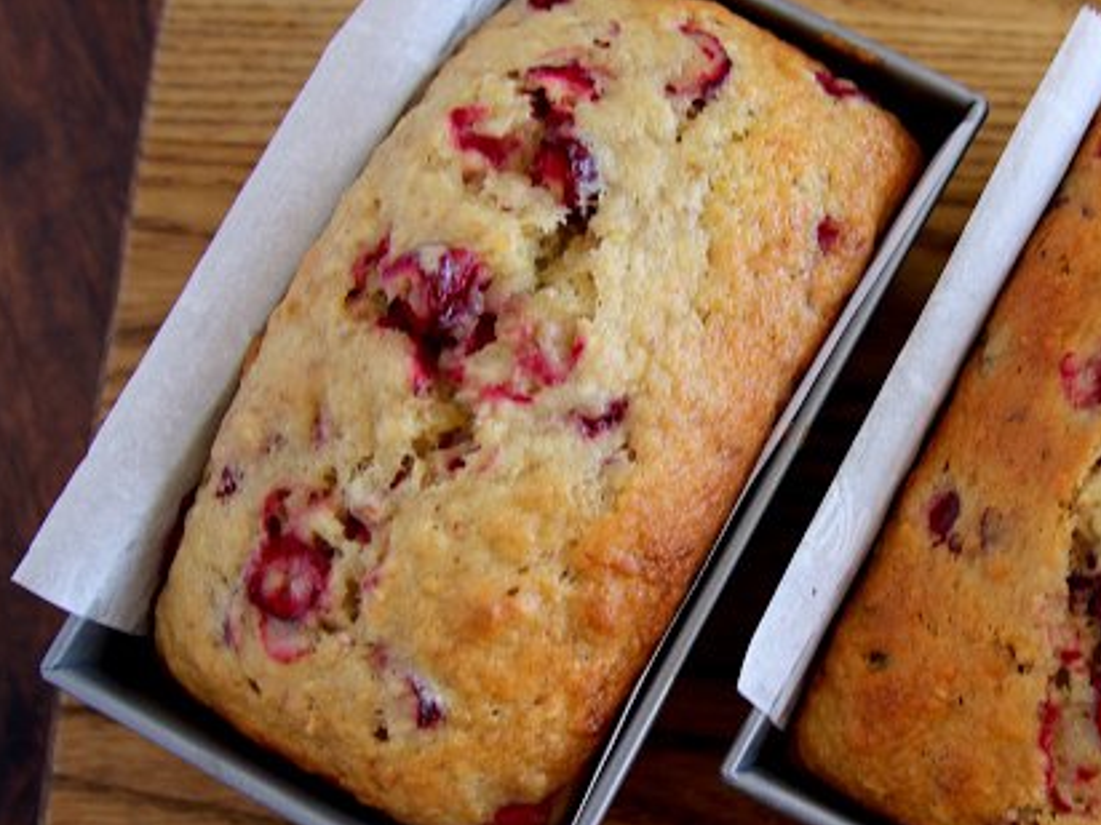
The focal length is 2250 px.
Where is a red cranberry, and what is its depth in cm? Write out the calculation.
Pixel: (434, 303)
Edge pixels: (431, 249), (434, 375)
Apparent size = sqrt((434 - 431)**2 + (375 - 249)**2) = 126 px
Actual size ~ 2.5 cm
Distance from the camera = focal length * actual size / apparent size = 2250 * 2.5 / 126 = 44.6 cm
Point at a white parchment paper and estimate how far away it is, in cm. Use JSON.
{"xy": [257, 265], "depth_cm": 48.0}
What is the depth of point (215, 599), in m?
0.46
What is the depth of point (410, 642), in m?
0.45
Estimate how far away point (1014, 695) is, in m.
0.46
